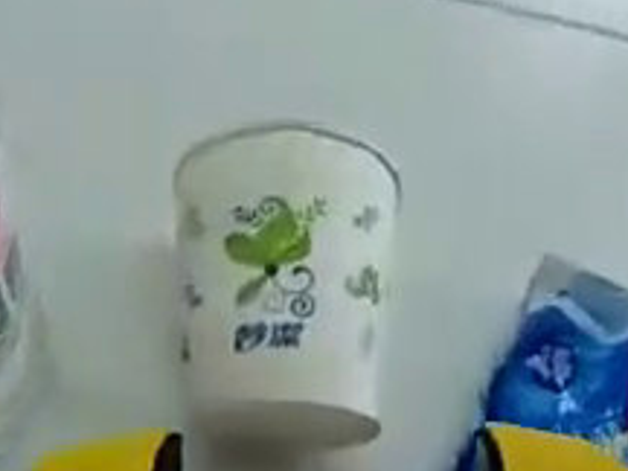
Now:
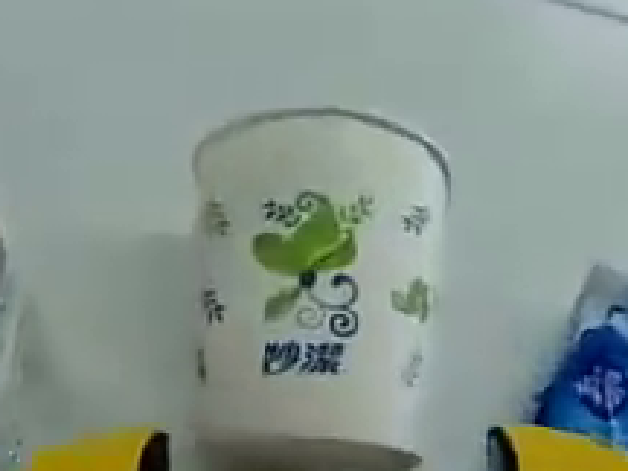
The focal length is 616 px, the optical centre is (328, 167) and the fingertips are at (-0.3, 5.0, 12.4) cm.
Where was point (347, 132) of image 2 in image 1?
[304, 144]
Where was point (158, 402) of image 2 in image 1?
[148, 379]
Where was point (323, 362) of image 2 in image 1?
[286, 338]
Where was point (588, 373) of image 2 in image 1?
[538, 351]
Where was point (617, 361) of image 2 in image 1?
[565, 340]
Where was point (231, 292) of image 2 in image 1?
[207, 284]
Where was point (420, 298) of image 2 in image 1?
[371, 283]
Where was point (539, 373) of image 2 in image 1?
[491, 352]
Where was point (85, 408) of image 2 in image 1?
[85, 394]
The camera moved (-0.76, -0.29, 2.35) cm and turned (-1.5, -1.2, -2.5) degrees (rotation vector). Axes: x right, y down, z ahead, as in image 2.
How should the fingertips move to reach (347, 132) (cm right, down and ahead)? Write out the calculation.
Same point in image 1: (304, 144)
Lens distortion: small
Without the rotation = (304, 144) rotated by (1.5, 1.2, 2.5) degrees = (318, 127)
Shift in x = 318 - 347 = -29 px
Pixels from centre = 318 - 328 = -10 px
Depth = (focal length * move right - pixels from centre * move ahead) / shift = (616 * (-0.76) - (-10) * 2.35) / (-29) = (-468.16 - (-23.5)) / (-29) = -444.66 / (-29) = 15.3 cm
Right of the camera = (x - centre x) * depth / focal length = (347 - 328) * 15.3 / 616 = 0.5 cm
Down from the camera = (y - centre y) * depth / focal length = (132 - 167) * 15.3 / 616 = -0.9 cm
From the fingertips = (right, down, depth) - fingertips = (0.5, -0.9, 15.3) - (-0.3, 5.0, 12.4) = (0.8, -5.9, 2.9) cm
Between the fingers? no
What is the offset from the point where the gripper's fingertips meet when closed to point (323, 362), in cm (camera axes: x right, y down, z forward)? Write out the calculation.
Same point in image 1: (286, 338)
Lens distortion: small
Without the rotation = (286, 338) rotated by (1.5, 1.2, 2.5) degrees = (292, 319)
Shift in y = 319 - 362 = -43 px
Pixels from centre = 319 - 167 = 152 px
Depth = (focal length * move down - pixels from centre * move ahead) / shift = (616 * (-0.29) - 152 * 2.35) / (-43) = (-178.64 - 357.2) / (-43) = -535.84 / (-43) = 12.5 cm
Right of the camera = (x - centre x) * depth / focal length = (323 - 328) * 12.5 / 616 = -0.1 cm
Down from the camera = (y - centre y) * depth / focal length = (362 - 167) * 12.5 / 616 = 4.0 cm
From the fingertips = (right, down, depth) - fingertips = (-0.1, 4.0, 12.5) - (-0.3, 5.0, 12.4) = (0.2, -1.0, 0.1) cm
Between the fingers? yes
